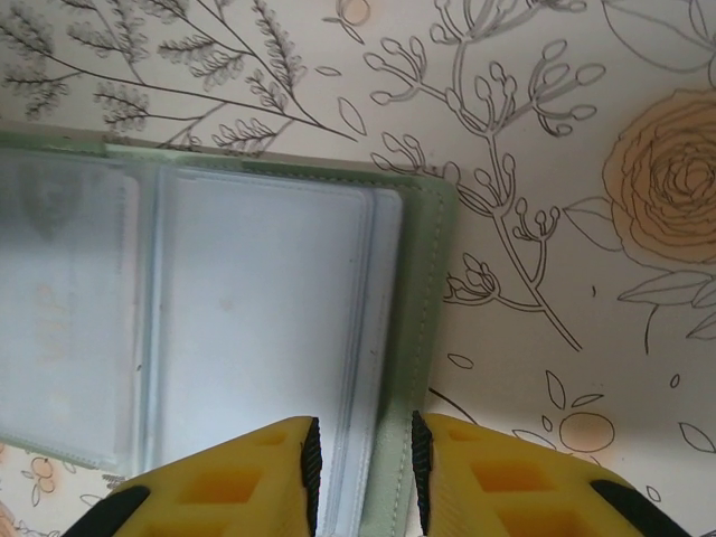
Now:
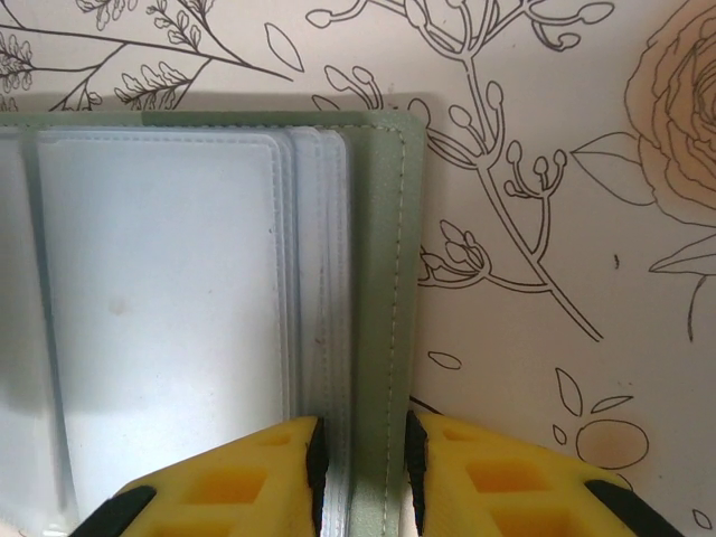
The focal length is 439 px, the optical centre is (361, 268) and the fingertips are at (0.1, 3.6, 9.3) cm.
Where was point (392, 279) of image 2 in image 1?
[423, 301]
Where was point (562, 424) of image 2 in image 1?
[549, 415]
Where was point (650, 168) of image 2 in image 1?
[619, 224]
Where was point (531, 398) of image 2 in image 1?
[527, 394]
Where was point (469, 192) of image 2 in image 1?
[486, 233]
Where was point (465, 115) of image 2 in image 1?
[486, 177]
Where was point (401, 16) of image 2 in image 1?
[442, 102]
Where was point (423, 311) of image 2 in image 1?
[445, 322]
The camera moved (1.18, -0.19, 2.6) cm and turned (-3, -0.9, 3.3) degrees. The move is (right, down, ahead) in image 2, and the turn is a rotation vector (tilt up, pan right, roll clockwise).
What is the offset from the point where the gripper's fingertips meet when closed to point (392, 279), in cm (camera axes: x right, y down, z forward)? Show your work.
Same point in image 1: (423, 301)
Lens distortion: small
Without the rotation = (423, 301) rotated by (3, 0.9, -3.3) degrees = (431, 274)
Shift in x = 431 − 392 = 39 px
Pixels from centre = 431 − 361 = 70 px
Depth = (focal length × move right − pixels from centre × move ahead) / shift = (439 × 1.18 − 70 × 2.6) / 39 = (518.02 − 182) / 39 = 336.02 / 39 = 8.6 cm
Right of the camera = (x − centre x) × depth / focal length = (392 − 361) × 8.6 / 439 = 0.6 cm
Down from the camera = (y − centre y) × depth / focal length = (279 − 268) × 8.6 / 439 = 0.2 cm
Offset = (right, down, depth) − fingertips = (0.6, 0.2, 8.6) − (0.1, 3.6, 9.3) = (0.5, -3.4, -0.7) cm
Between the fingers? no
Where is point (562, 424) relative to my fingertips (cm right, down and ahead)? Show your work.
Same point in image 1: (549, 415)
Lens distortion: small
Without the rotation = (549, 415) rotated by (3, 0.9, -3.3) degrees = (562, 380)
Shift in y = 380 − 424 = -44 px
Pixels from centre = 380 − 268 = 112 px
Depth = (focal length × move down − pixels from centre × move ahead) / shift = (439 × (-0.19) − 112 × 2.6) / (-44) = (-83.41 − 291.2) / (-44) = -374.61 / (-44) = 8.5 cm
Right of the camera = (x − centre x) × depth / focal length = (562 − 361) × 8.5 / 439 = 3.9 cm
Down from the camera = (y − centre y) × depth / focal length = (424 − 268) × 8.5 / 439 = 3.0 cm
Offset = (right, down, depth) − fingertips = (3.9, 3.0, 8.5) − (0.1, 3.6, 9.3) = (3.8, -0.6, -0.8) cm
Between the fingers? maybe
